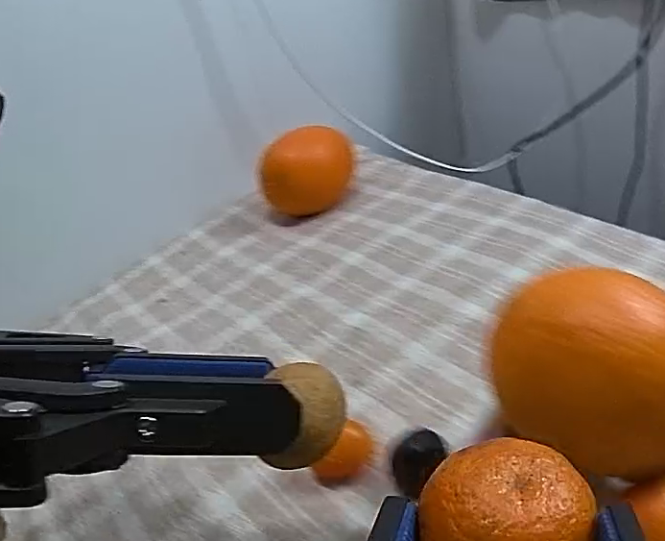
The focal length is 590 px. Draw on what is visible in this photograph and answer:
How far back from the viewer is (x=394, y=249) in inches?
14.75

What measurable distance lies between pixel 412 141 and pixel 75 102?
0.351 meters

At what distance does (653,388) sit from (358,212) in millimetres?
315

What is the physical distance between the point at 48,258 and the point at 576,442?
1.332 feet

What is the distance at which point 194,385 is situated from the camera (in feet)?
0.456

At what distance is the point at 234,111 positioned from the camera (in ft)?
1.604

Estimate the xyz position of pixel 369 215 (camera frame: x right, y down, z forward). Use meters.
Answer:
(0.026, -0.039, 0.422)

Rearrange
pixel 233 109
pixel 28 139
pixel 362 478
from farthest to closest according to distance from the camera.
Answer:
1. pixel 233 109
2. pixel 28 139
3. pixel 362 478

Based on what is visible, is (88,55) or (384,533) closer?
(384,533)

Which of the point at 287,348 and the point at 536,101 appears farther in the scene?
the point at 536,101

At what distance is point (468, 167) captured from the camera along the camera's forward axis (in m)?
0.663

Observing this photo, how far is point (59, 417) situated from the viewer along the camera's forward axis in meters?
0.114

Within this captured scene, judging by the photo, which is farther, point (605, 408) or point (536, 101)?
point (536, 101)

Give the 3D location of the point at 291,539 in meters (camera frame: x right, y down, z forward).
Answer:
(-0.020, 0.101, 0.213)

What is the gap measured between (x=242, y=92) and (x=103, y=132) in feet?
0.404

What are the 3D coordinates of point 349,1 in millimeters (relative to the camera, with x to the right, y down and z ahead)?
(2, -250, 514)

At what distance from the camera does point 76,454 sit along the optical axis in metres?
0.112

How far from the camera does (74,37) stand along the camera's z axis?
386 millimetres

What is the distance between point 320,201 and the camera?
435mm

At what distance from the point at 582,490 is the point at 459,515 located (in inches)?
1.07

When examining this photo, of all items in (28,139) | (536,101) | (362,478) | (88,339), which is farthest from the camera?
(536,101)

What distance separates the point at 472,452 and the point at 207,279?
313 mm

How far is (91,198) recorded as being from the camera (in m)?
0.434
